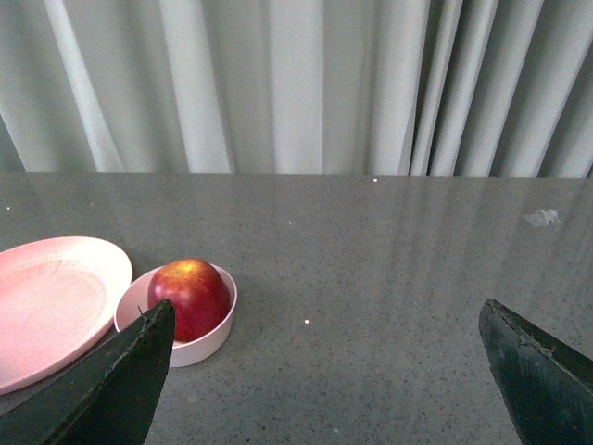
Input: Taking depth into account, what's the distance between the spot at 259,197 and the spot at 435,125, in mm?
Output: 334
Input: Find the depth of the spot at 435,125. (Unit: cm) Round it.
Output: 65
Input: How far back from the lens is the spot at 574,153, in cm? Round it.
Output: 66
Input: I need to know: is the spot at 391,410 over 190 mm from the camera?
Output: yes
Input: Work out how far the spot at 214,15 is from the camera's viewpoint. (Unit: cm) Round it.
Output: 58
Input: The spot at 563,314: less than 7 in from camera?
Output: no
